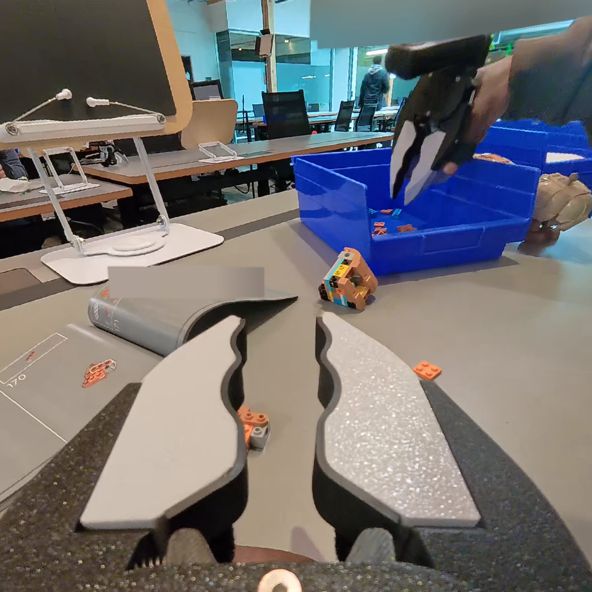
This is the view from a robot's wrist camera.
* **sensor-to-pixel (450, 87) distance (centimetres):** 45.9
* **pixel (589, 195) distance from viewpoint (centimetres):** 49.2
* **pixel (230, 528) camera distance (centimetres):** 16.5
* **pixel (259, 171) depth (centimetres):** 232.6
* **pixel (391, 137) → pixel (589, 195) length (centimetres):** 288.2
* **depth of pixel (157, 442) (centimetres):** 7.2
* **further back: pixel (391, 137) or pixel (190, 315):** pixel (391, 137)
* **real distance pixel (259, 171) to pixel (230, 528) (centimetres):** 232.7
